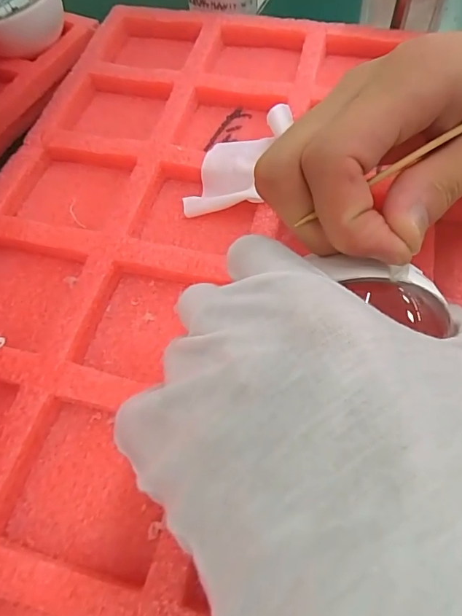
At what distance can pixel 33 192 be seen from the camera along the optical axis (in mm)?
263

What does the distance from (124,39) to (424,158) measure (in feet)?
0.933

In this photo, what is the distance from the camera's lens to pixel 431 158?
0.135m

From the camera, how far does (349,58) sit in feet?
0.945

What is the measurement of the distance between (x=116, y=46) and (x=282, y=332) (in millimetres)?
308

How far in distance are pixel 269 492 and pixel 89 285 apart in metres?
0.149

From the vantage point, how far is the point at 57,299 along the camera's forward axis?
0.747 feet

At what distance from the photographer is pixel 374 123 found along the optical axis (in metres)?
0.119

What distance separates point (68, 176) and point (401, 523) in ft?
0.847

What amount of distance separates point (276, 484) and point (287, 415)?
0.015 metres

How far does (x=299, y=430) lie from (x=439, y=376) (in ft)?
0.136

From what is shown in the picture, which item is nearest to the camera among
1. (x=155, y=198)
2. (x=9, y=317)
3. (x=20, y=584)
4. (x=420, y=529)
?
(x=420, y=529)

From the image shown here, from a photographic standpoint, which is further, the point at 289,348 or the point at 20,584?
the point at 20,584

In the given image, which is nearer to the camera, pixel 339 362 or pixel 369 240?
pixel 339 362

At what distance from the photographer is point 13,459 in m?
0.183

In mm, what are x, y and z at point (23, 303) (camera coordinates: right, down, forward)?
(-109, -3, 228)

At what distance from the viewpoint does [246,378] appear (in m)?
0.108

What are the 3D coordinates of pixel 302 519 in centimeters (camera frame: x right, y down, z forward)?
(1.5, 4.4, 9.3)

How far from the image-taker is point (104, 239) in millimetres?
223

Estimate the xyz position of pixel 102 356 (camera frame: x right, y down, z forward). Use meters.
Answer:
(-0.062, 0.022, 0.212)

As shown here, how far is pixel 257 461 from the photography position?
4.01 inches

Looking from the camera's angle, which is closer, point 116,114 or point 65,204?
point 65,204

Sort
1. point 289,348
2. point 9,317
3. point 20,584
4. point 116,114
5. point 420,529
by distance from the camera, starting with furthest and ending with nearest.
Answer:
point 116,114 > point 9,317 > point 20,584 > point 289,348 > point 420,529
